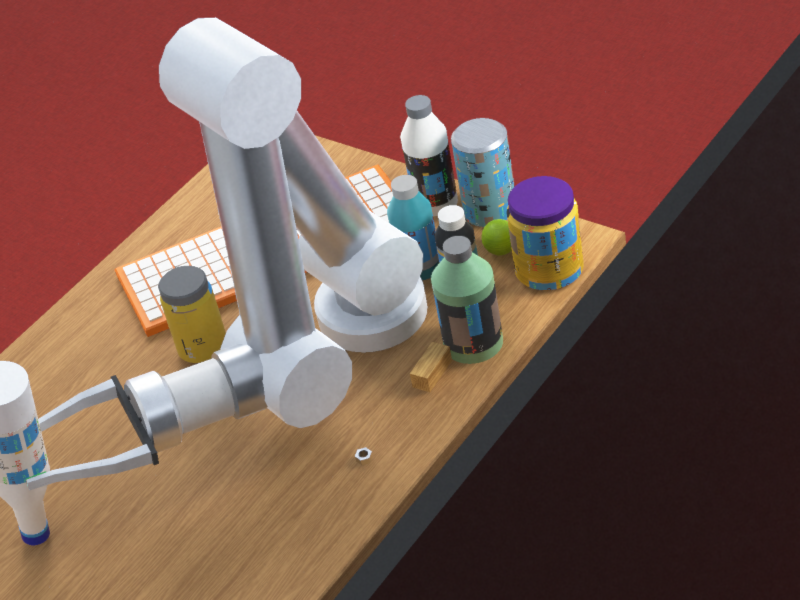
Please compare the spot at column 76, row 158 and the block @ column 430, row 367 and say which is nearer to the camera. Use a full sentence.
Comparing the spot at column 76, row 158 and the block @ column 430, row 367, the smaller distance from the camera belongs to the block @ column 430, row 367.
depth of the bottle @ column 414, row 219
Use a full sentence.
The camera's distance to the bottle @ column 414, row 219 comes out to 1.97 m.
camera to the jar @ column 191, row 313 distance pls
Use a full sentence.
The distance between the lens and the jar @ column 191, row 313 is 1.93 m.
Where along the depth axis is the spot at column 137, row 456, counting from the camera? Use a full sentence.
From the viewpoint of this photo, the spot at column 137, row 456 is 1.73 m away.
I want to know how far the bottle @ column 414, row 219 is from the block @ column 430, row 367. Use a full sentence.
The 3D distance between the bottle @ column 414, row 219 and the block @ column 430, row 367 comes to 0.19 m.
